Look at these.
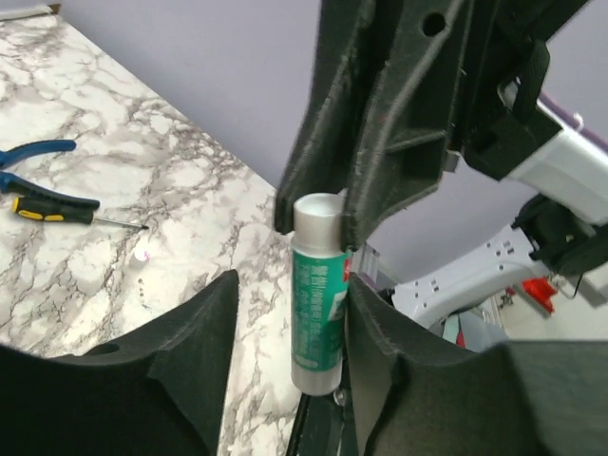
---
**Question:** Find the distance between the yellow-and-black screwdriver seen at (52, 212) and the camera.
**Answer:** approximately 445mm

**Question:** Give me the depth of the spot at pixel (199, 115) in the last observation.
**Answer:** approximately 780mm

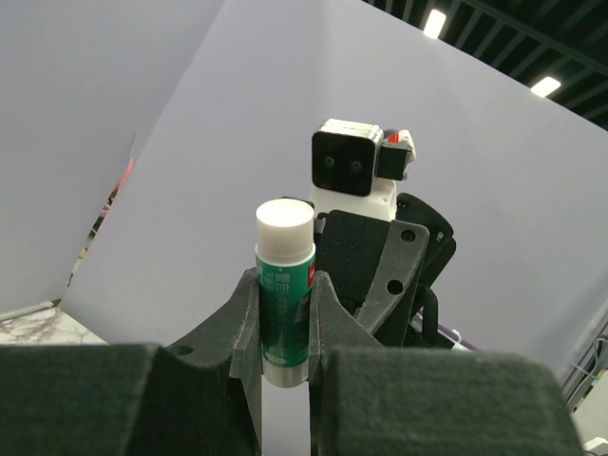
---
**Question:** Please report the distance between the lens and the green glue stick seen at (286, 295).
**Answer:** approximately 119mm

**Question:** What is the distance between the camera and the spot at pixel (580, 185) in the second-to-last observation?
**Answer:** approximately 332mm

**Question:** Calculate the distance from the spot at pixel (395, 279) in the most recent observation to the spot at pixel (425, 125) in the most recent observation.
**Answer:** approximately 654mm

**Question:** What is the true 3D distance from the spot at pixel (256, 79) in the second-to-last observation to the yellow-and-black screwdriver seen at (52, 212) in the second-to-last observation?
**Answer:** approximately 432mm

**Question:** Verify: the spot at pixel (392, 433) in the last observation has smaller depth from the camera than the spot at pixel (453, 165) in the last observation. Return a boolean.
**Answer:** true

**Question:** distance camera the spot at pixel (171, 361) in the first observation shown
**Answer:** approximately 72mm

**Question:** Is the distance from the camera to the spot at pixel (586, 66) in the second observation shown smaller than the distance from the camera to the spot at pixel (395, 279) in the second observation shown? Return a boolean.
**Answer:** false

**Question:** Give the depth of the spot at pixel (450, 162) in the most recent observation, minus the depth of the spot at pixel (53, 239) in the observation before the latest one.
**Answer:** 320mm

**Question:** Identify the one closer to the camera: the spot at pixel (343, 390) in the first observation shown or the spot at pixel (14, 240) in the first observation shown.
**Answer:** the spot at pixel (14, 240) in the first observation shown

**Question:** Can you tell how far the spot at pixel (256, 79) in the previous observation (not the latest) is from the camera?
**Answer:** approximately 710mm

